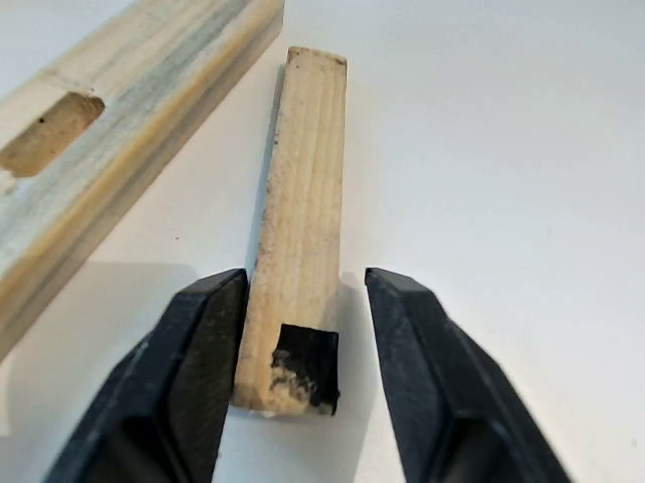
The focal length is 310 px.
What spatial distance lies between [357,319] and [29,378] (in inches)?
4.10

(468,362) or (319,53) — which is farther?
(319,53)

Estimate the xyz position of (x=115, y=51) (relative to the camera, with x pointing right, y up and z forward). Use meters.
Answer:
(-0.077, 0.079, 0.116)

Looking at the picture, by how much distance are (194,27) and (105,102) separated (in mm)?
52

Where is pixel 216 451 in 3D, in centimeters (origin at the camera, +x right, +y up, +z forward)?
(-2.3, -4.4, 7.0)

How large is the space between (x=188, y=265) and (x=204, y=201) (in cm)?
2.7

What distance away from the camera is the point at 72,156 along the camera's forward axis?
94 millimetres

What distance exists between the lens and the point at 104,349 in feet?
0.316

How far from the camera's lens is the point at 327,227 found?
10.5 cm

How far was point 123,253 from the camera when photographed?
109 millimetres

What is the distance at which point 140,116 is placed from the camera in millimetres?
106

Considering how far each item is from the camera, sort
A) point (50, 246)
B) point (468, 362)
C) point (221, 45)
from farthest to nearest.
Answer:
point (221, 45)
point (50, 246)
point (468, 362)

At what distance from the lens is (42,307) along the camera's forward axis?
0.096m

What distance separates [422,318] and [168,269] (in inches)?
3.47

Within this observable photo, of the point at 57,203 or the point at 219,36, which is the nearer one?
the point at 57,203

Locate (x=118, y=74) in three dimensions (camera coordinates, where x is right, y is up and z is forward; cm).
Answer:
(-7.3, 6.7, 11.1)

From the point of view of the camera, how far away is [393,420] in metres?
0.073

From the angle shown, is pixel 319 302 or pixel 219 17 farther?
pixel 219 17

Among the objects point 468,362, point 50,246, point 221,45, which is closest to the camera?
point 468,362

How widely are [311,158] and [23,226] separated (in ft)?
0.294

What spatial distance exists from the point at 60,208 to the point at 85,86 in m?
0.052

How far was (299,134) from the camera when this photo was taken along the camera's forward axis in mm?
120

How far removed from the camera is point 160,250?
112mm
